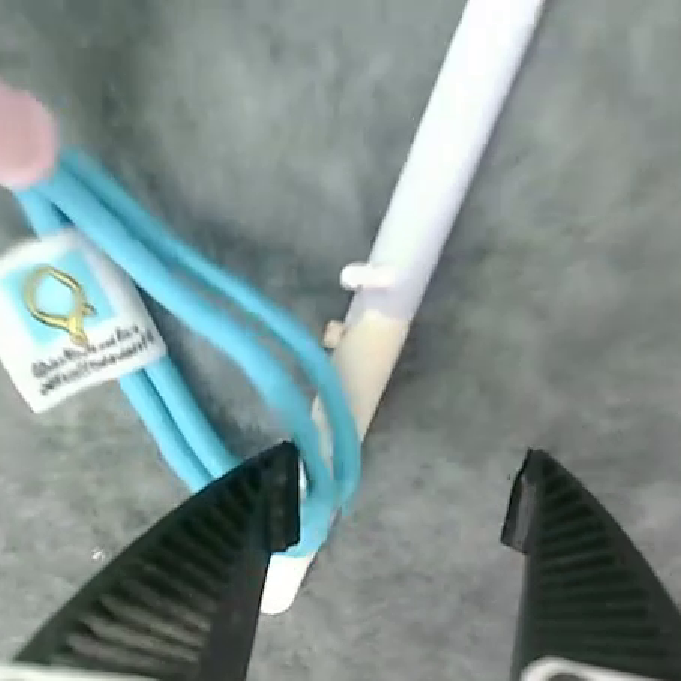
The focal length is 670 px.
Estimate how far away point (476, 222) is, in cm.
13.6
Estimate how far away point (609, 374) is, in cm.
14.5
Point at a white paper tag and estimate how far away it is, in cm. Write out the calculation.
Pixel: (66, 321)
Endpoints: (24, 244), (95, 384)
Size in the image = √((95 − 24)² + (384 − 244)²) = 157 px
Physical size ≈ 3.0 cm
Depth = focal length × physical size ÷ size in the image = 670 × 3.0 ÷ 157 = 12.8 cm
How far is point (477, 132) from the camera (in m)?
0.124
